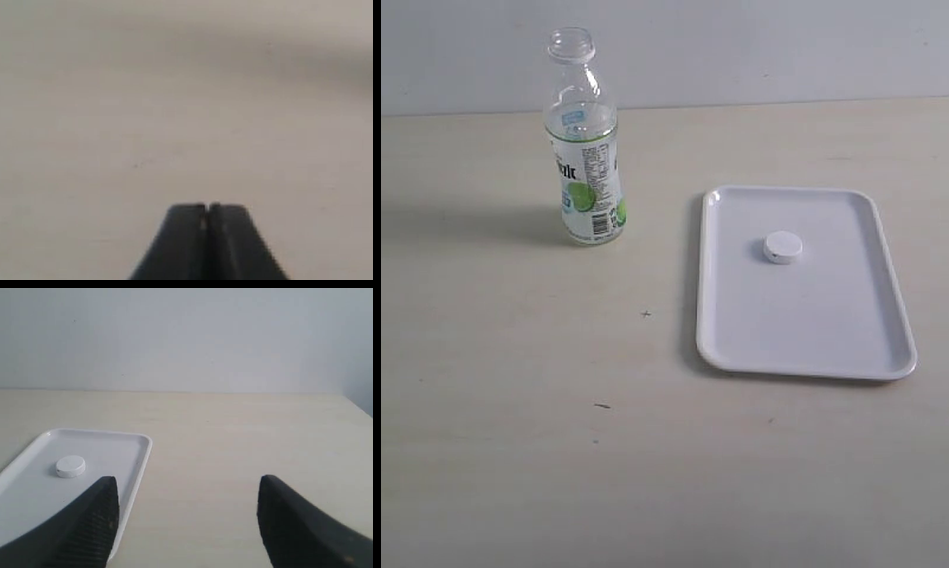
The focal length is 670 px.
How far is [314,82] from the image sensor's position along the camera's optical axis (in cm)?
45.9

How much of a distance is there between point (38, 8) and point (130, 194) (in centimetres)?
20.2

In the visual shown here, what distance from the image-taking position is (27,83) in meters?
0.433

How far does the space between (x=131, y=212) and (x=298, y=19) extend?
0.791 ft

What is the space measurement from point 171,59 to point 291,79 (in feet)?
0.278

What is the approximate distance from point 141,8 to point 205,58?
0.079 metres

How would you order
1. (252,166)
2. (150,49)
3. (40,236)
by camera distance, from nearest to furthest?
(40,236) < (252,166) < (150,49)

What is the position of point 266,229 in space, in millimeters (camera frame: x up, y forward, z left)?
(-46, 356, -42)

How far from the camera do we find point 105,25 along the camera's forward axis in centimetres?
49.4

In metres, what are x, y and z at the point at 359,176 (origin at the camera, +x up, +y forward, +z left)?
(-0.021, 0.392, -0.101)

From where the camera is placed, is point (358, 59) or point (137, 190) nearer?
point (137, 190)

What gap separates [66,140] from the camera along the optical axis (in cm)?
39.5

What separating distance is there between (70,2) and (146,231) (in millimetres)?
234

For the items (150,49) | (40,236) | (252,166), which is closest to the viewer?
(40,236)

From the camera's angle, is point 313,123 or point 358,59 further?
point 358,59

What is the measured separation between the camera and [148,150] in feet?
1.293

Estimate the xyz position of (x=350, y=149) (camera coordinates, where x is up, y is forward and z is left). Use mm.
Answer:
(-6, 409, -100)

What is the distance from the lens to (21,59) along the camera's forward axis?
451 mm

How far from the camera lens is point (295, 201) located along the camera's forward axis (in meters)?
0.373

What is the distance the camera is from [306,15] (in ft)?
1.736

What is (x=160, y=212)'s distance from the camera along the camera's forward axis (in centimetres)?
36.0

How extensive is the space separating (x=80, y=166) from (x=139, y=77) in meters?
0.092
